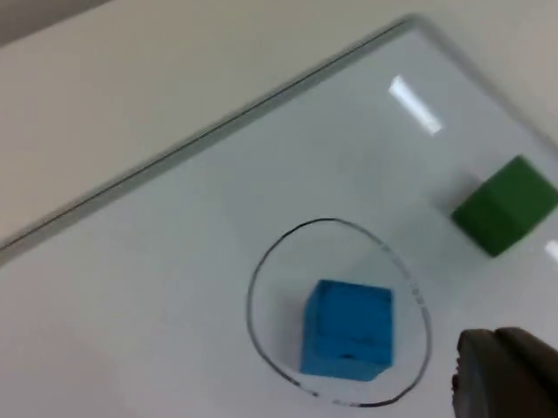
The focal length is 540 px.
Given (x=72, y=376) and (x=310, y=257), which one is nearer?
(x=72, y=376)

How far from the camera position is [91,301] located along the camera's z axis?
0.368 meters

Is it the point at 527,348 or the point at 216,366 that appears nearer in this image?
the point at 527,348

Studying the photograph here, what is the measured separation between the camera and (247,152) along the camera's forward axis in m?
0.442

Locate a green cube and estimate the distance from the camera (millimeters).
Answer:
(507, 205), 396 millimeters

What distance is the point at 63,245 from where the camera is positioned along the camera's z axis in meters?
0.383

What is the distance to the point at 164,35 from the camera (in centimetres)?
49.0

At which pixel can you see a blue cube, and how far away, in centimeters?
(348, 342), 32.6 centimeters

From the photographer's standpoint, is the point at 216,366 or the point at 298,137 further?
the point at 298,137

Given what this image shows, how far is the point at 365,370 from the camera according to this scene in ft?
1.107

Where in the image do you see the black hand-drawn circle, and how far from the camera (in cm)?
[287,272], 39.8 cm

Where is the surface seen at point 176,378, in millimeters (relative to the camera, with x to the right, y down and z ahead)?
(-67, 110, 352)

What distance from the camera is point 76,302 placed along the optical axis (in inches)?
14.40

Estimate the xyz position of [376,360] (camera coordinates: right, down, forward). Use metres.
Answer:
(0.058, 0.091, 0.323)

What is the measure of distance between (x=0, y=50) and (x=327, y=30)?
28.7 centimetres

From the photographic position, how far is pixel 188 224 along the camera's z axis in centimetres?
40.4

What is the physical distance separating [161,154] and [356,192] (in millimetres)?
159

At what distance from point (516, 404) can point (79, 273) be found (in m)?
0.339

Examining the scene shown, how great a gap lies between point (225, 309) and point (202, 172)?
0.113 m

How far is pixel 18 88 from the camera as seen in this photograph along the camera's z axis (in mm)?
442
